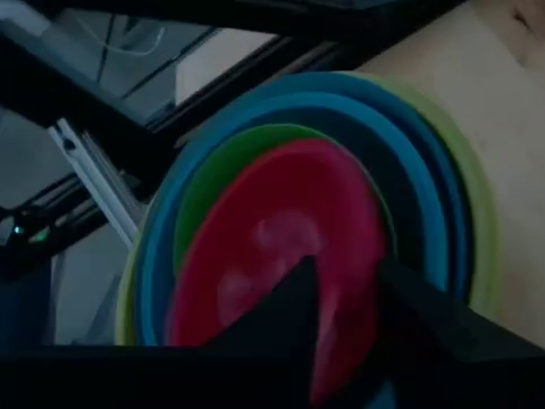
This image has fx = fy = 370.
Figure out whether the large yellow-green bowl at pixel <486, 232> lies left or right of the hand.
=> right
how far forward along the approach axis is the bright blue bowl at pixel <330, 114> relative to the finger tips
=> 68 mm
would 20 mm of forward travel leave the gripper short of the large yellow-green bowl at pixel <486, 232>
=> nope
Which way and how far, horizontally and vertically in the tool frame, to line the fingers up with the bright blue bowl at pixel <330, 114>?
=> 2 mm left and 37 mm up
